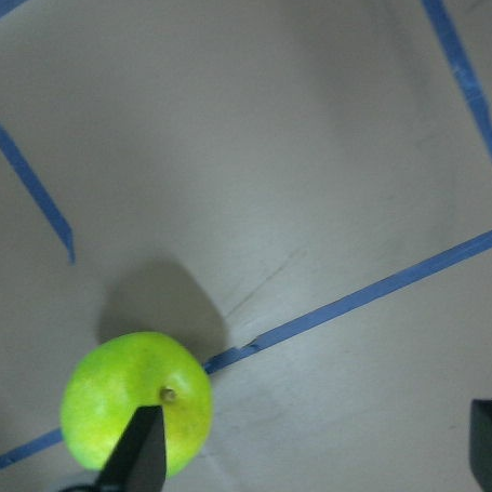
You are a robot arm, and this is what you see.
Q: Need to know: does aligning with the apple require a leftward move of the jaws? Return a boolean.
A: True
Q: How far does the TCP still need to travel forward to reach the level of the apple?
A: About 10.4 centimetres
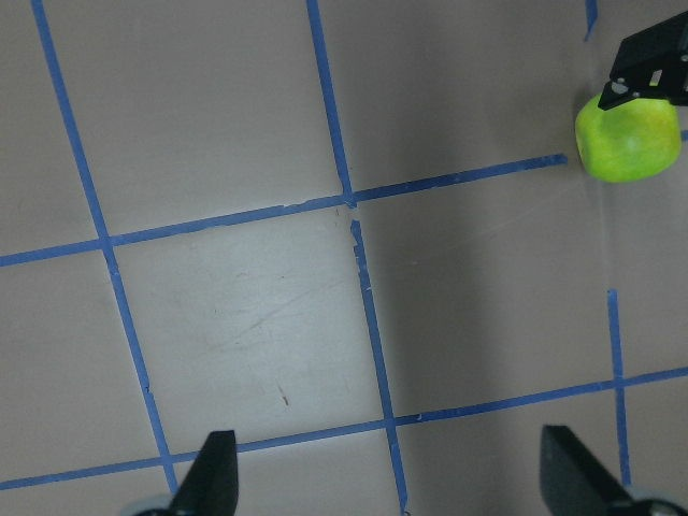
Q: Need to know: does aligning with the bright yellow-green apple require a leftward move of the jaws? Return a boolean.
A: False
Q: How far does the TCP still need to travel forward to reach the level of the bright yellow-green apple?
A: About 25.3 centimetres
